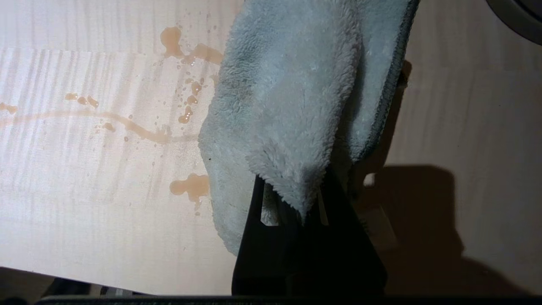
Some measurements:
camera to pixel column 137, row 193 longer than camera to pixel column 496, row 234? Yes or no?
Yes.
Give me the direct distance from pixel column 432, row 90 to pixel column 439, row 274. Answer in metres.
Somewhere around 0.137 m.
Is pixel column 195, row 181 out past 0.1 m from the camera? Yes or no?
Yes.
